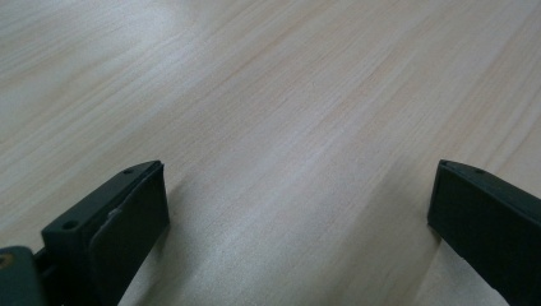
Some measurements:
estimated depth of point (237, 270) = 97 millimetres
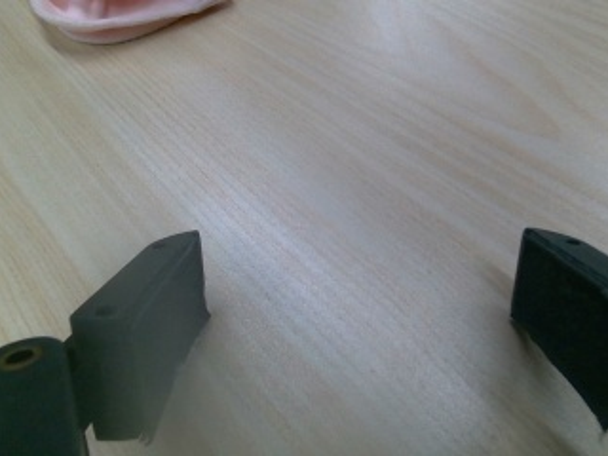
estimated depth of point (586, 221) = 112 millimetres
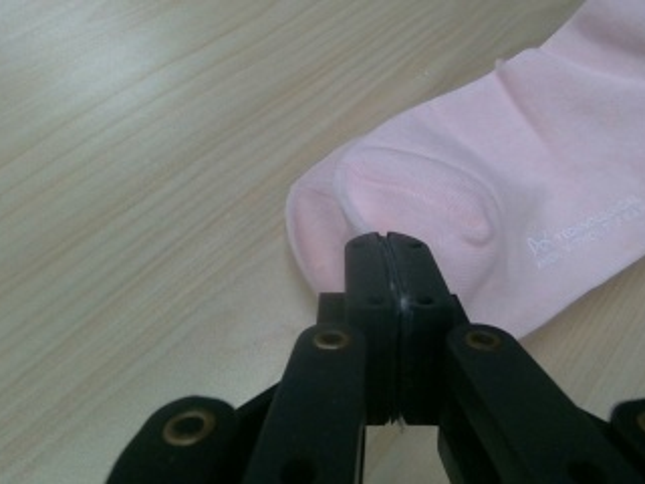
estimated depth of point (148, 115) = 195 millimetres
